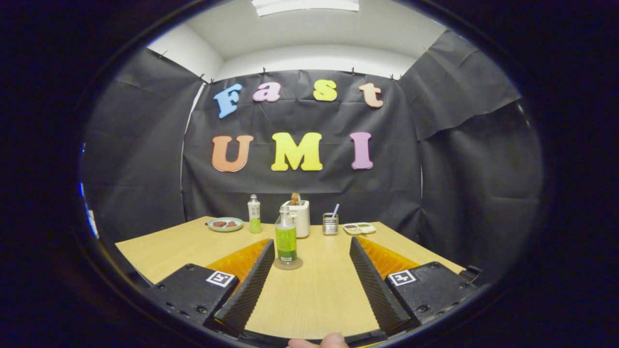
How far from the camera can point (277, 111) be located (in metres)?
0.97

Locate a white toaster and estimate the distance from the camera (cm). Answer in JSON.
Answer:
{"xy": [301, 218], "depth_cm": 61.6}

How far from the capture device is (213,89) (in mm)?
961

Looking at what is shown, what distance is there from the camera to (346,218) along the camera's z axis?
0.92 metres

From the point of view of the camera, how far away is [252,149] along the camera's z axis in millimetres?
948

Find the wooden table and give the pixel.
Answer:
(315, 295)

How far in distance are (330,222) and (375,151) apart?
0.60 m

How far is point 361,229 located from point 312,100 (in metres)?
0.97

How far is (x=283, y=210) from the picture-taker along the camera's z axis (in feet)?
1.43

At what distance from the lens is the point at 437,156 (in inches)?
27.22

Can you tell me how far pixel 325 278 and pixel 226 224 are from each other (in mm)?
604

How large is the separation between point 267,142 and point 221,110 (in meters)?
0.55

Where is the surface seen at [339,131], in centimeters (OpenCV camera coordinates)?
(16.8, -33.8, 96.3)

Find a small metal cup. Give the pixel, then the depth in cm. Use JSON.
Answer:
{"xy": [330, 224], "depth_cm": 65.6}

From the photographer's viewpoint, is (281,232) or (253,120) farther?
(253,120)

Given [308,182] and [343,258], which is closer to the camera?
[343,258]

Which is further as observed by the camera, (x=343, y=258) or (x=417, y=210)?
(x=417, y=210)

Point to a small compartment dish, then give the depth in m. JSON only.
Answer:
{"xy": [360, 228], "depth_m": 0.667}

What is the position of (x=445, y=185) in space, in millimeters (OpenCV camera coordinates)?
(733, 53, 633)

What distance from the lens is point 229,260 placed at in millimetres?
89

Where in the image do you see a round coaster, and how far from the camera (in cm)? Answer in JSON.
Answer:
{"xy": [288, 264], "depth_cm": 37.9}

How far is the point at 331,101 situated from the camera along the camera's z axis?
3.197 ft

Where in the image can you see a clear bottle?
(286, 239)
